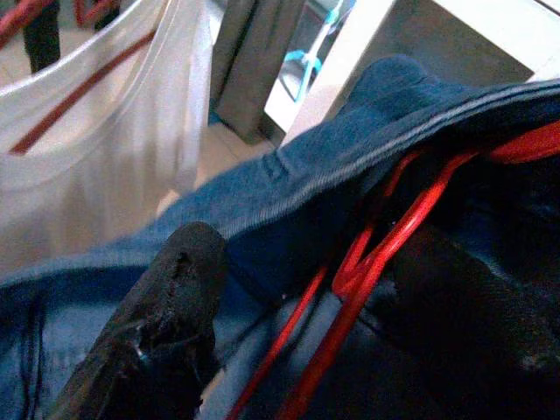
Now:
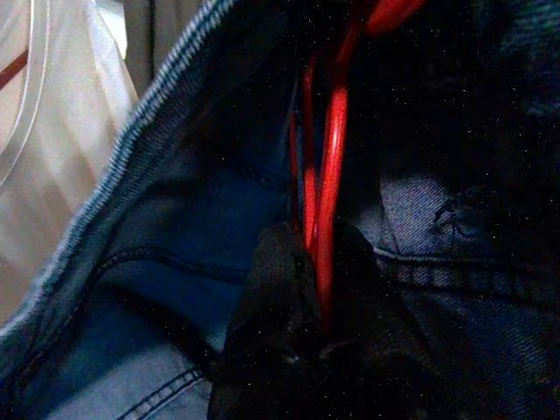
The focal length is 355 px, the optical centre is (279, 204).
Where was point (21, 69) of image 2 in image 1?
[143, 49]
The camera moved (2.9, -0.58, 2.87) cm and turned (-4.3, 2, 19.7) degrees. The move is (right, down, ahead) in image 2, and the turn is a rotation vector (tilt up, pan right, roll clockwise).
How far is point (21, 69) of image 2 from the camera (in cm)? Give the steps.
Match in image 1: (143, 49)
Lens distortion: small
Corrected for the turn = (143, 49) rotated by (4.3, -2, -19.7) degrees = (73, 74)
Disparity in x = 73 − 21 = 52 px
Pixels from centre = 73 − 279 = -206 px
Depth = (focal length × move right − pixels from centre × move ahead) ÷ disparity = (355 × 2.9 − (-206) × 2.87) ÷ 52 = (1029.5 − (-591.22)) ÷ 52 = 1620.72 ÷ 52 = 31.2 cm
